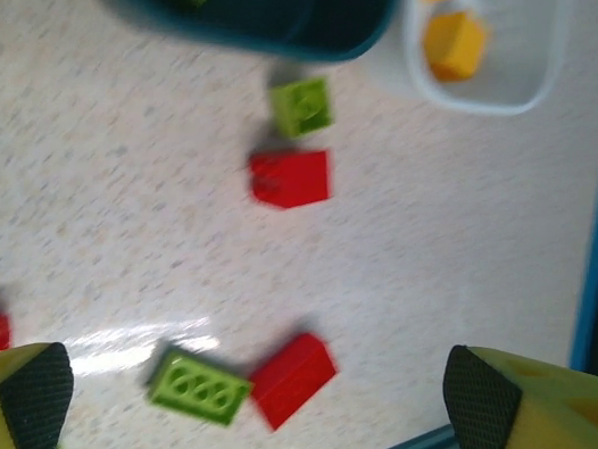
Q1. With only leftward moves allowed in the camera's view, which of the red lego at (292, 377) or the green lego at (197, 384) should be moved to close the gap between them?
A1. the red lego

Q2. Which vertical rule-of-thirds line is the green lego at (197, 384) farther from: left or right?
A2. right

